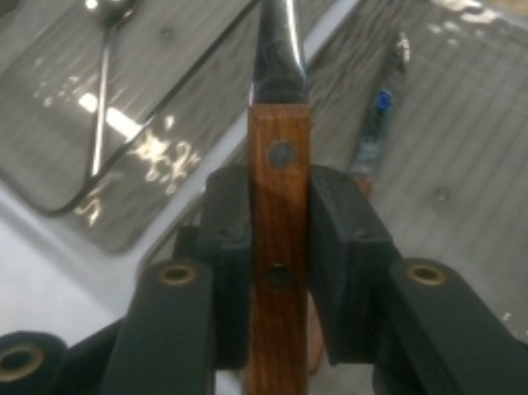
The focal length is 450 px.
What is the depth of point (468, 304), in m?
0.061
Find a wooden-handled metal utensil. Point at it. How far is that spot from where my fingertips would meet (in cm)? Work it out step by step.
Where the fingertips would meet: at (271, 205), depth: about 11.2 cm
Wooden-handled metal utensil: at (277, 171), depth: about 8.4 cm
Forward = object depth - fingertip depth = 8.4 - 11.2 = -2.8 cm
Right of the fingertips: about -0.1 cm
Down from the fingertips: about -0.8 cm
Distance = sqrt(forward^2 + right^2 + down^2) = sqrt((-2.8)^2 + (-0.1)^2 + (-0.8)^2) = 2.9 cm
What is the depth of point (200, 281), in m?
0.063
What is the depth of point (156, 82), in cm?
28.1
